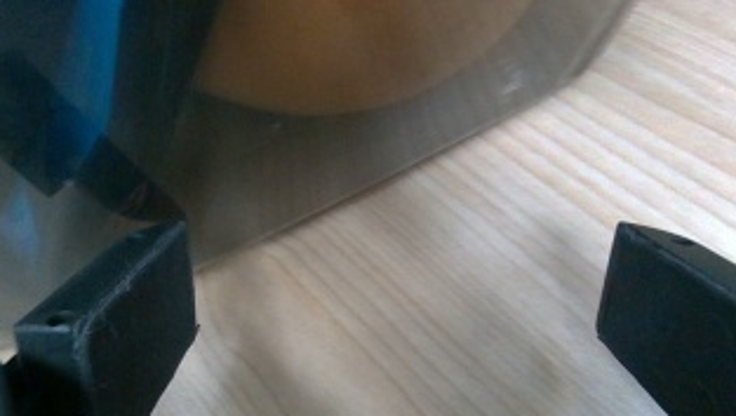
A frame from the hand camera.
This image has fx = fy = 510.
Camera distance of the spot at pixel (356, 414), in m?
The spot at pixel (356, 414) sits about 0.108 m away.
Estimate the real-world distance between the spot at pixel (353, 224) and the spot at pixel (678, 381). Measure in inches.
I'd say 3.0 in.
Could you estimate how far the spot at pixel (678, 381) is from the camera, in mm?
It's roughly 79 mm from the lens.
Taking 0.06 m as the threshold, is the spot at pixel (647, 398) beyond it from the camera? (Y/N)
Y.
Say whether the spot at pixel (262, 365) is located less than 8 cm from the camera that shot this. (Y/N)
N.
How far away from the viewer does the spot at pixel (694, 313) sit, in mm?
The camera is 75 mm from the spot at pixel (694, 313).
